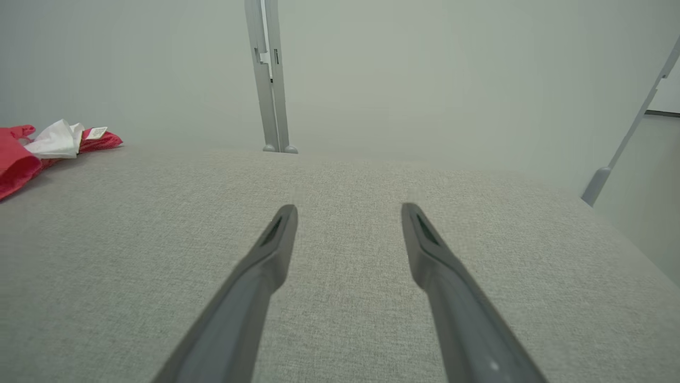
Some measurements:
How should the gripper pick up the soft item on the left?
Pinch a raised fold gently
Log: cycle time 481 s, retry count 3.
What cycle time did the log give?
The log gave a cycle time of 481 s.
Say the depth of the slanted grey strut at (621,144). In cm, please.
70.0 centimeters
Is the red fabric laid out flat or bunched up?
Bunched up
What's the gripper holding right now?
Nothing
